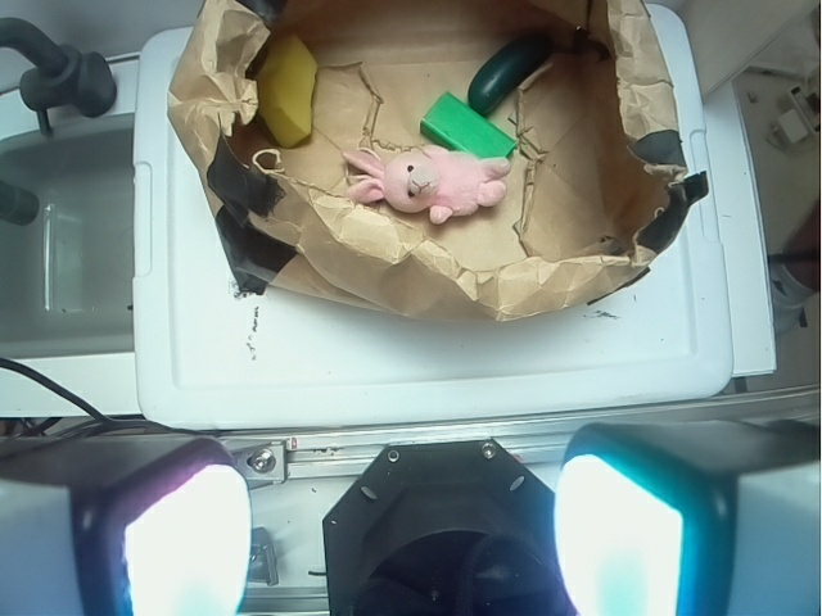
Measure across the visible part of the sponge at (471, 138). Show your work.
Actual span ≈ 5.8 cm
Edges: (430, 109), (499, 158)
Apparent span = √((499 - 430)² + (158 - 109)²) = 85 px
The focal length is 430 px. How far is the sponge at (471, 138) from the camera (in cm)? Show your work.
Depth = focal length · actual span / apparent span = 430 · 5.8 / 85 = 29.3 cm
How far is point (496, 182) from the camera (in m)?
0.28
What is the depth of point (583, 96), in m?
0.28
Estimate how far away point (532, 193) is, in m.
0.28
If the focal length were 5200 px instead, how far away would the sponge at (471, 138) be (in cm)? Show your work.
Depth = focal length · actual span / apparent span = 5200 · 5.8 / 85 = 354.8 cm
